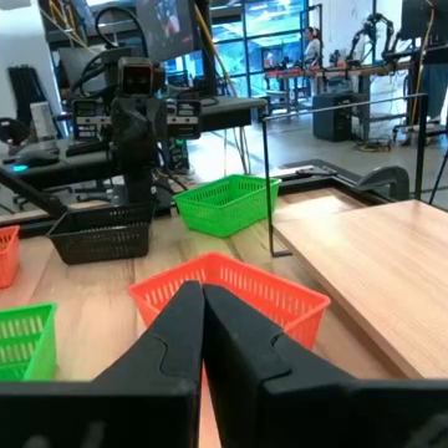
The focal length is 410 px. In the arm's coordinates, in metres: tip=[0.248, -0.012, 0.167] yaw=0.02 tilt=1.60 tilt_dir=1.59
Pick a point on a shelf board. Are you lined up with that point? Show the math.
Shelf board: at (418, 274)
Going straight down, the gripper lands: below the image
Gap right in the image ≈ 0.204 m
Gap up in the image ≈ 0.239 m
Image right, in the arm's axes = (cos(yaw), sin(yaw)) = (cos(0.02), sin(0.02)) = (1.000, 0.020)
Image up, in the arm's axes = (-sin(yaw), cos(yaw)) = (-0.020, 1.000)
Move = gap right · image right + gap up · image up = 0.204 · (1.000, 0.020) + 0.239 · (-0.020, 1.000) = (0.199, 0.243) m
Goal = tip + move = (0.248, -0.012) + (0.199, 0.243) = (0.447, 0.231) m
Length of the move = √(0.199² + 0.243²) = 0.314 m
Lined up (within 0.02 m)? 0.314 ≥ 0.02, so no
